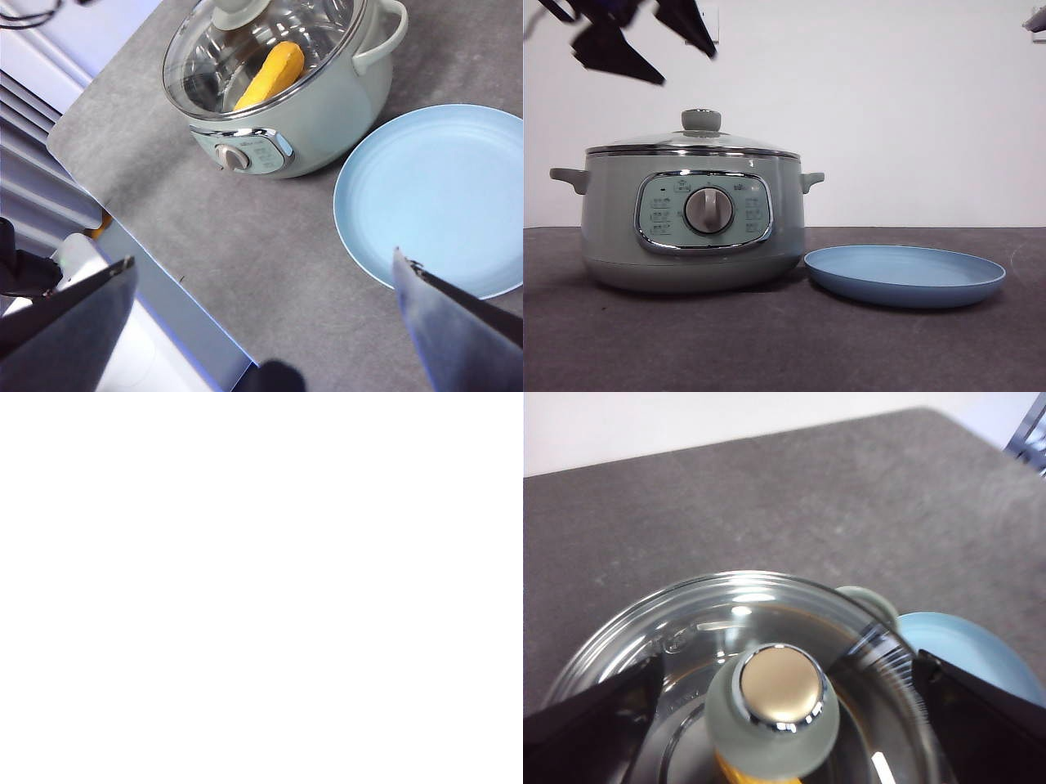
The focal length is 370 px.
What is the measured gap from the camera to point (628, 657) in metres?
0.240

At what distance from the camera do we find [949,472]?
2.369ft

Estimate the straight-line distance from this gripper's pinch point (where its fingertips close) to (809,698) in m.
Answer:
0.050

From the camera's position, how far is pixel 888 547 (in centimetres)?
55.1

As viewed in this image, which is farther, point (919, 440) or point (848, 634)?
point (919, 440)

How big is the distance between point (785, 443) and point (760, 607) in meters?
0.501

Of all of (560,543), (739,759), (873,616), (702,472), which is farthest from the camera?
(702,472)

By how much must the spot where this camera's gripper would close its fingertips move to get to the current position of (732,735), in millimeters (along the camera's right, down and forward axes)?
(-28, 45, 48)

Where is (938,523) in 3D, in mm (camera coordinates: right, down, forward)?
(242, -108, 609)

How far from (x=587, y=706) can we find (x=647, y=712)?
2.7cm

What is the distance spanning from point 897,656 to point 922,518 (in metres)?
0.402

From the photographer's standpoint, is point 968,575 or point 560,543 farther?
point 968,575

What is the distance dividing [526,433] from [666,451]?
196mm

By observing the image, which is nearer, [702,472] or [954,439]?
[702,472]

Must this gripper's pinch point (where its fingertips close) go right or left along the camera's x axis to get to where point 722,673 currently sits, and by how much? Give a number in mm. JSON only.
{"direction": "left", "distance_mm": 36}

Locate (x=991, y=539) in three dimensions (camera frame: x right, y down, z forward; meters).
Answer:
(0.324, -0.080, 0.603)

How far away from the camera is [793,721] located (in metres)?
0.168

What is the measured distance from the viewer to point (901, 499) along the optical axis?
636 millimetres

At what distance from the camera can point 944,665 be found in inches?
4.52

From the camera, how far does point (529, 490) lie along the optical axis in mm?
507

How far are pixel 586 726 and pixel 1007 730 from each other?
0.321ft

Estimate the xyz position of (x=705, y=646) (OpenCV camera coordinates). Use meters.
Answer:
(-0.065, 0.044, 0.282)

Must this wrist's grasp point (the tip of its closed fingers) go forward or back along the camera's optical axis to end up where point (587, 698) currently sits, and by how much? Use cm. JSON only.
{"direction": "back", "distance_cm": 3.7}

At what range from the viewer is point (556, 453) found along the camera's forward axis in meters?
0.523

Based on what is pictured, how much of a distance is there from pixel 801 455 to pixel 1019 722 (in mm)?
658

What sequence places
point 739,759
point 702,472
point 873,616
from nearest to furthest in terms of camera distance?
point 739,759, point 873,616, point 702,472

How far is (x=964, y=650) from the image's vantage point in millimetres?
444
